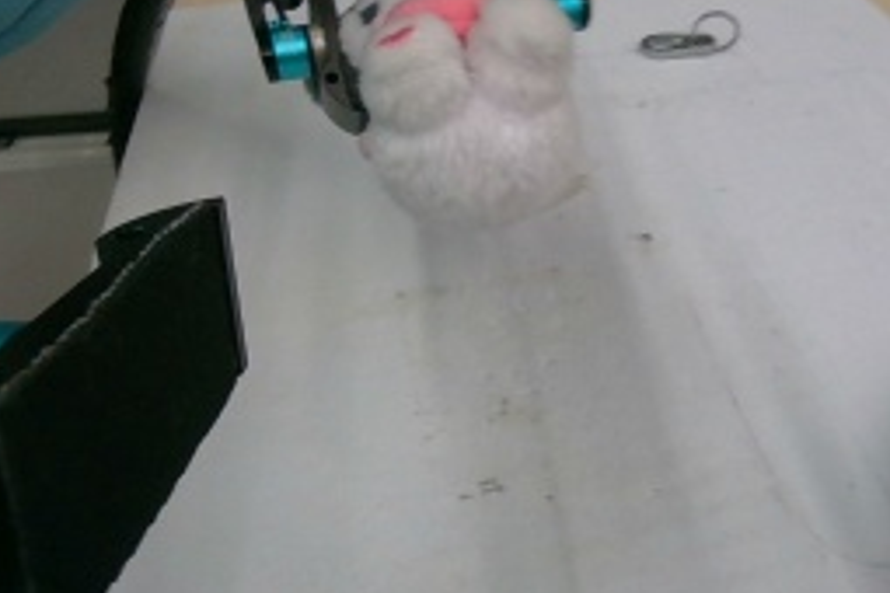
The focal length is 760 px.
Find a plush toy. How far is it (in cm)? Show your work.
Position in the image: (458, 40)
Endpoints: (372, 111), (571, 76)
Size in the image = √((571 - 372)² + (111 - 76)²) = 202 px
Physical size ≈ 4.2 cm
Depth = focal length × physical size / size in the image = 760 × 4.2 / 202 = 15.8 cm
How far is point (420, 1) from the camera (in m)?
0.169
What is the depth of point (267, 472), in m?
0.272
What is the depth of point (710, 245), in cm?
36.2
